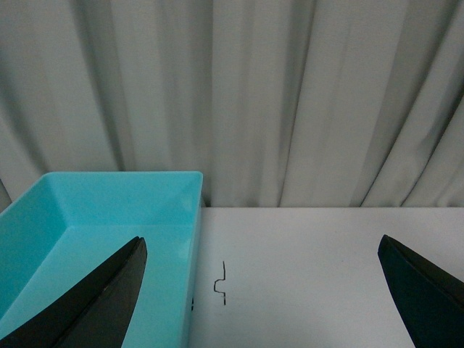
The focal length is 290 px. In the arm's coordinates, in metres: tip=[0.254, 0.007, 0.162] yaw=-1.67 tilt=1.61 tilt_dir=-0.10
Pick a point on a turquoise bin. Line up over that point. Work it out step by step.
Turquoise bin: pixel (88, 210)
Where the gripper would land: below the picture
Error right in the picture ≈ -0.240 m
Error up in the picture ≈ 0.313 m
Picture right, in the arm's axes = (cos(yaw), sin(yaw)) = (cos(-1.67), sin(-1.67)) = (-0.099, -0.995)
Picture up, in the arm's axes = (-sin(yaw), cos(yaw)) = (0.995, -0.099)
Move = error right · picture right + error up · picture up = -0.240 · (-0.099, -0.995) + 0.313 · (0.995, -0.099) = (0.335, 0.208) m
New position = tip + move = (0.254, 0.007) + (0.335, 0.208) = (0.589, 0.215) m
Distance to move = √(0.335² + 0.208²) = 0.394 m
Lined up to begin with (within 0.02 m)? 0.394 ≥ 0.02, so no
